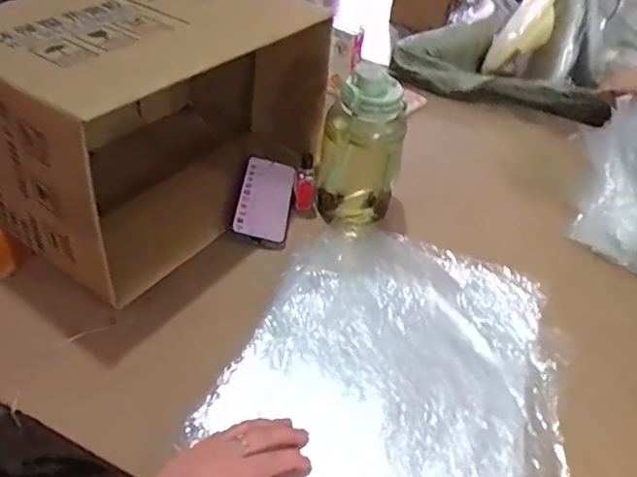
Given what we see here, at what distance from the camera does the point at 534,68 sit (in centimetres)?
125.9

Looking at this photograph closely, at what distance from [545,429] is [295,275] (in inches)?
12.93

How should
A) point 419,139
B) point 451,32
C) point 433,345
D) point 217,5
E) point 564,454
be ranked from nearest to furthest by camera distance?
point 564,454
point 433,345
point 217,5
point 419,139
point 451,32

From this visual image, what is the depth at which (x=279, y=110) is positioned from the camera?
859 millimetres

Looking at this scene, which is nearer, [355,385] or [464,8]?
[355,385]

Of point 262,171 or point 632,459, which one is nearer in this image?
point 632,459

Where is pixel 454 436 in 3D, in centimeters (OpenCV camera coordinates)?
(13.9, 20.3, 56.3)

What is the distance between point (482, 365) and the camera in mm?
628

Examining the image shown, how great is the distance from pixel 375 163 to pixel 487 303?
23.9cm

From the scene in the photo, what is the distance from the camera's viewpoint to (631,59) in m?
2.468

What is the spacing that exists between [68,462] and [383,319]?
89.4 centimetres

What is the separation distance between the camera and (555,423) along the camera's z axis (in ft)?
1.891

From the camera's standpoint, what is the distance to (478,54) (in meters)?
1.252

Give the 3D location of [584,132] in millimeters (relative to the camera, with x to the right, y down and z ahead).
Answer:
(516, -207, 1070)

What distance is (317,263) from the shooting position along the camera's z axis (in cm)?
72.1

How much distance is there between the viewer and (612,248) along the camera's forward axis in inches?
31.80

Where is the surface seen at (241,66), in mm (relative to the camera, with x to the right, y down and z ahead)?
(-114, -255, 815)

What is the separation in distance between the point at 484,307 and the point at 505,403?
142 mm

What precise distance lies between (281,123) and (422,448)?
54.0 centimetres

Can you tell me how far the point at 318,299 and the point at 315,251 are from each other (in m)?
0.094

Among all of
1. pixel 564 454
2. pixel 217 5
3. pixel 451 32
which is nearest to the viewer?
pixel 564 454

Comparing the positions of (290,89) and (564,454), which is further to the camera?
(290,89)

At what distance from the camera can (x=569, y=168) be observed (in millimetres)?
1046
